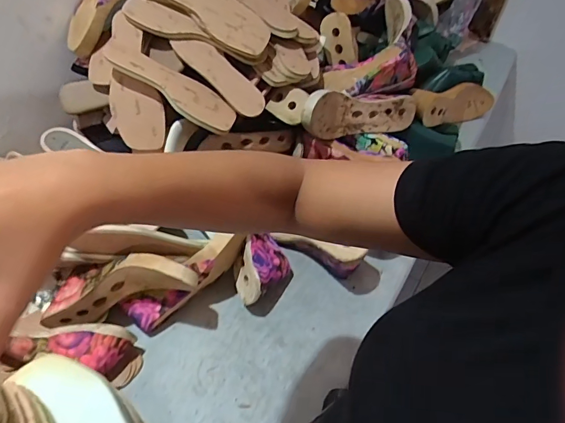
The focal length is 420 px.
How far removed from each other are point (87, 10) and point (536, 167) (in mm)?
746

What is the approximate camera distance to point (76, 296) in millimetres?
589

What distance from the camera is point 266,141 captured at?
2.405ft

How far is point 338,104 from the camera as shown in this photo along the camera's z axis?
71.9 centimetres

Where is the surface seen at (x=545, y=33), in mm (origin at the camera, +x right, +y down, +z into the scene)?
(693, -469, 1101)

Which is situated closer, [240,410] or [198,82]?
[240,410]

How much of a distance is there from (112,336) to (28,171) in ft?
1.405

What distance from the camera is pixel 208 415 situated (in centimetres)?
56.8

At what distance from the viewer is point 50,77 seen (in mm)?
754

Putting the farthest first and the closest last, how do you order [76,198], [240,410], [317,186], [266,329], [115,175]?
[266,329]
[240,410]
[317,186]
[115,175]
[76,198]

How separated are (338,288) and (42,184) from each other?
546mm

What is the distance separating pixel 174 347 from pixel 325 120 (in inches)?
17.23

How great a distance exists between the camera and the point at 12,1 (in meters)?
0.654

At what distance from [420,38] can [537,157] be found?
860mm

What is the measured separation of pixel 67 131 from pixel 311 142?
1.363 ft

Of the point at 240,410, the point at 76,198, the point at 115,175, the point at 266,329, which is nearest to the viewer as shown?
the point at 76,198

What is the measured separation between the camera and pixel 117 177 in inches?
9.44

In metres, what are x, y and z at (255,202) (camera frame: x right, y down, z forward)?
(-0.021, -0.007, 0.331)

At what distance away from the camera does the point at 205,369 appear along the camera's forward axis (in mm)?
612

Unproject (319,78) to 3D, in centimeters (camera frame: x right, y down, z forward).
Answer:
(7.1, -25.4, 80.0)

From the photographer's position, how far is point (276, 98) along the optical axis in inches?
29.10

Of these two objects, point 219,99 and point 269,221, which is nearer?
point 269,221

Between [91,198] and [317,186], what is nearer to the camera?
[91,198]
